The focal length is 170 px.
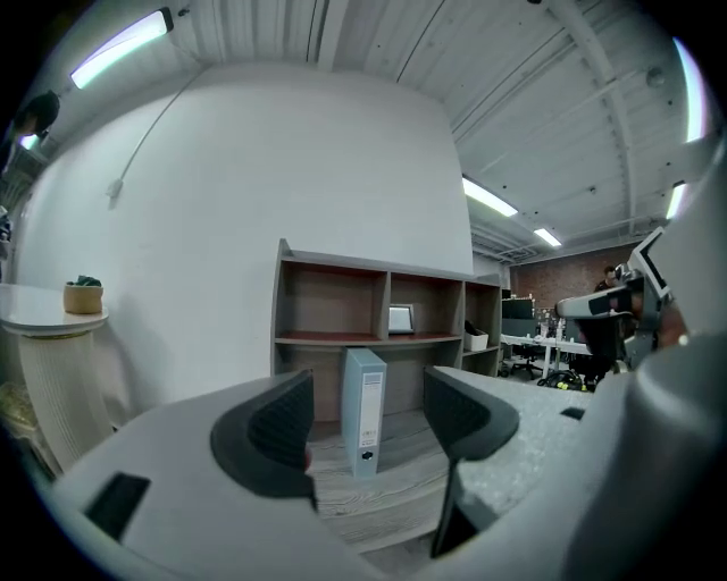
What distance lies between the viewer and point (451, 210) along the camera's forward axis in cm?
77.9

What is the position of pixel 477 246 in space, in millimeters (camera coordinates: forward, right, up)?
(3811, 2796, 1046)

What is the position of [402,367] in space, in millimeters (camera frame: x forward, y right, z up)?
(621, 140, -306)

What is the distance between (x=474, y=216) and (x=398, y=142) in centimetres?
278.6

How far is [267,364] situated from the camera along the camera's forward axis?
0.493m

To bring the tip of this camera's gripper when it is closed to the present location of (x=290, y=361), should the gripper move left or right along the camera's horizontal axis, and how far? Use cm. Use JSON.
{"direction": "left", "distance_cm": 25.5}

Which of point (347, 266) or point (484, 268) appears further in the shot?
point (484, 268)

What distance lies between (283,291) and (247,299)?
0.496ft

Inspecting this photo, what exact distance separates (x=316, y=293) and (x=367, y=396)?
0.348m

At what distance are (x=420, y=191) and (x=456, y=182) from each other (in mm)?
306

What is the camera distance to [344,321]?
1.863ft

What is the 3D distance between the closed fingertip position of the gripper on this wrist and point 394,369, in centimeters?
57.1

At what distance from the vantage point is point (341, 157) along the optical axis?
0.622 meters

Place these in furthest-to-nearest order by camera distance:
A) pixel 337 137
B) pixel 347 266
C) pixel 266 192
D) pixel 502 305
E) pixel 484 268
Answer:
pixel 484 268, pixel 502 305, pixel 337 137, pixel 266 192, pixel 347 266

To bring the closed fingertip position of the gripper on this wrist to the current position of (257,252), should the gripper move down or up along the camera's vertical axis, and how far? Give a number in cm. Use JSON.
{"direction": "up", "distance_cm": 17.3}

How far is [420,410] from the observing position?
2.012ft

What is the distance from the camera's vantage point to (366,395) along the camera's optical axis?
0.328m

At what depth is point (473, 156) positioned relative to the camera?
58.05 inches

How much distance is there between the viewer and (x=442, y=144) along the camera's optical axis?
2.724 ft

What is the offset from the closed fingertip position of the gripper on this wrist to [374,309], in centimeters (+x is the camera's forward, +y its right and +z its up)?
(46.5, 1.9, -1.8)

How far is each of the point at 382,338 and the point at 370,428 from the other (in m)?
0.235

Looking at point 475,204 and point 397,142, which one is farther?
point 475,204

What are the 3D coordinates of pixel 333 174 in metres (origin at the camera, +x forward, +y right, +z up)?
(0.606, -0.132, 0.458)

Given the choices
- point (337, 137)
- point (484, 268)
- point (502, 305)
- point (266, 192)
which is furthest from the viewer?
point (484, 268)

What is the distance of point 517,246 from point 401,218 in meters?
4.831

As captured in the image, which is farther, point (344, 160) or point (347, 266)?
point (344, 160)

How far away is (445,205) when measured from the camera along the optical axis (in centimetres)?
76.9
